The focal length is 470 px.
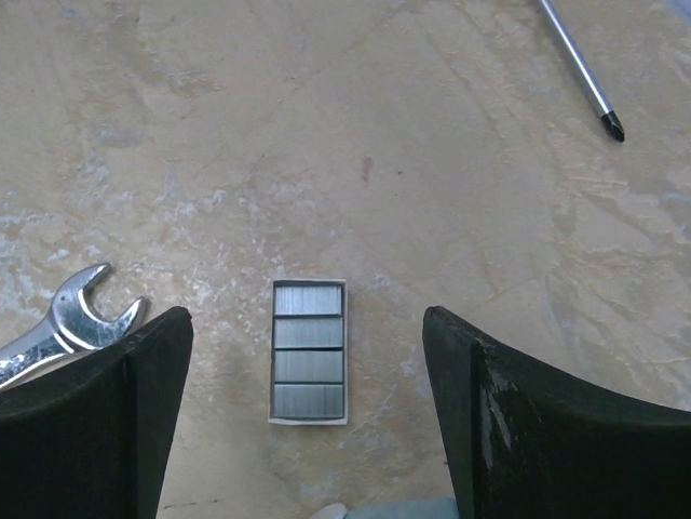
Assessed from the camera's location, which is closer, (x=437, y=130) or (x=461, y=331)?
(x=461, y=331)

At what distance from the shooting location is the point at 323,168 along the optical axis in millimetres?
213

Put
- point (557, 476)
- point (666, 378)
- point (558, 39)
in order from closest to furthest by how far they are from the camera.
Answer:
point (557, 476) → point (666, 378) → point (558, 39)

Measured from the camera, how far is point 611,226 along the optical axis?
0.723 feet

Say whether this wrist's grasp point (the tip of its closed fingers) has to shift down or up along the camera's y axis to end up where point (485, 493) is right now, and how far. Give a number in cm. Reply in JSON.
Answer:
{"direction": "down", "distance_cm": 3.1}

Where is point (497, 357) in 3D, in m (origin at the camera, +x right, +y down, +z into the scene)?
(0.032, 0.021, 0.102)

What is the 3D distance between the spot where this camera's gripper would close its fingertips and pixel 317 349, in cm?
4.1

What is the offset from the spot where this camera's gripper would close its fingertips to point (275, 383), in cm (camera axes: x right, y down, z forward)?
(-1.5, 3.1, 3.4)

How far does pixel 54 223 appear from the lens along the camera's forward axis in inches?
7.61

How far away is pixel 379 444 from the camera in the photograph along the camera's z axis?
0.606 ft

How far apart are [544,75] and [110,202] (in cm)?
21.5

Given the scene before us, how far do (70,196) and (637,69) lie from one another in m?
0.279

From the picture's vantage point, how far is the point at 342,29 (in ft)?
0.766

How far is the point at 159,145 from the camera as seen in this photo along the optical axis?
20.7 cm

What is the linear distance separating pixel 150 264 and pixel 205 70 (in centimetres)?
9.7

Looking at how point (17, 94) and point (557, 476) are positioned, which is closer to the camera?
point (557, 476)

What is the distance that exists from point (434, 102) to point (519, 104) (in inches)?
1.64

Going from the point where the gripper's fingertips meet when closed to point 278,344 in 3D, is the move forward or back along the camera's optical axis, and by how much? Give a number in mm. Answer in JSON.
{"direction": "forward", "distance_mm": 36}

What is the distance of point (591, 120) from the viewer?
23.4 cm

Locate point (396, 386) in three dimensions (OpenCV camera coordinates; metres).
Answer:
(0.020, 0.051, 0.191)

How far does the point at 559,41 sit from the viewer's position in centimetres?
24.4

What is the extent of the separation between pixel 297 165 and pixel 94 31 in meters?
0.121

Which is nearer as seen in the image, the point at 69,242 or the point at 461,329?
the point at 461,329

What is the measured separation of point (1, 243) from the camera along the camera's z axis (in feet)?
0.618

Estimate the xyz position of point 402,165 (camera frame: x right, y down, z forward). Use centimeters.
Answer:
(2.5, -4.3, 21.7)

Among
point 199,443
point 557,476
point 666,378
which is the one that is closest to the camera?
point 557,476

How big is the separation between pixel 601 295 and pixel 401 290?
8.8 cm
